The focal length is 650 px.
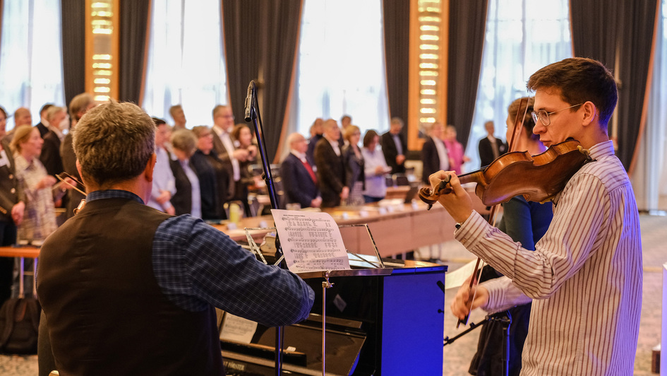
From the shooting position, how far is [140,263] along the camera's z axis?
52.2 inches

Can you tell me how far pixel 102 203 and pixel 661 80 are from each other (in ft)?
39.6

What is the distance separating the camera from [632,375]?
1534mm

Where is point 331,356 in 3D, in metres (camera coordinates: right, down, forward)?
(-0.01, 0.58, 2.24)

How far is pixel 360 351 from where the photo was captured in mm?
2209

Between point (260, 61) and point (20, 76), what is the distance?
16.1 feet

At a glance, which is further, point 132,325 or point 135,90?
point 135,90

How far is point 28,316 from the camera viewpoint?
417cm

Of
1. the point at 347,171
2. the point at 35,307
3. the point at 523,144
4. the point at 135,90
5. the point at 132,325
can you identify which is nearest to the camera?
the point at 132,325

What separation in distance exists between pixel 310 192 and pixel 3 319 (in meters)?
3.15

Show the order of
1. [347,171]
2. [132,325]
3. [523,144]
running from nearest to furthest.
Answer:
[132,325], [523,144], [347,171]

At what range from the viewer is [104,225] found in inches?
53.5

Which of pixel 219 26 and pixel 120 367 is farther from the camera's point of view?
pixel 219 26

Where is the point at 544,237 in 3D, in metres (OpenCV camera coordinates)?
(0.47, 0.11, 1.46)

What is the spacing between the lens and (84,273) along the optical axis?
4.43 feet

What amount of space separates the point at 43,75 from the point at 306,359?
1247 centimetres

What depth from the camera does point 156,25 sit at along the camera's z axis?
508 inches

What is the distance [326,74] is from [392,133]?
3.05 m

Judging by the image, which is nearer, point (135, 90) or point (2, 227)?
point (2, 227)

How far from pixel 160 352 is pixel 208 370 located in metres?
0.12

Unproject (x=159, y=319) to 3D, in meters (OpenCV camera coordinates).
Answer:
(-0.36, 0.27, 1.35)

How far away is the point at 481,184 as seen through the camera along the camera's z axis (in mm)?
1471

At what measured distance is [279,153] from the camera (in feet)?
41.9
